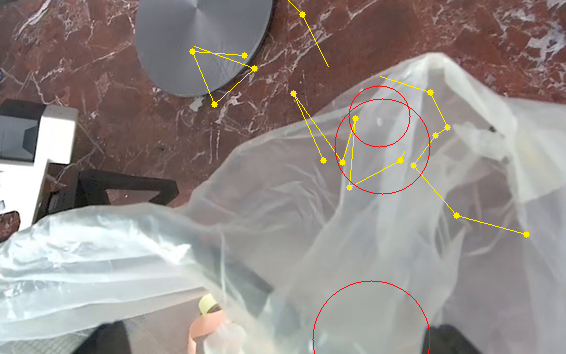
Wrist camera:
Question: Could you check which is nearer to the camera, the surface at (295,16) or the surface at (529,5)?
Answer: the surface at (529,5)

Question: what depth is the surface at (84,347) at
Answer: ~8.7 centimeters

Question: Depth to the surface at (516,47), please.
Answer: ~31.8 centimeters

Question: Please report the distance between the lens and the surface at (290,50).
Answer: ~40.4 centimeters

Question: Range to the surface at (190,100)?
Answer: ~45.8 centimeters

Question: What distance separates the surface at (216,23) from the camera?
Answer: ~43.0 centimeters

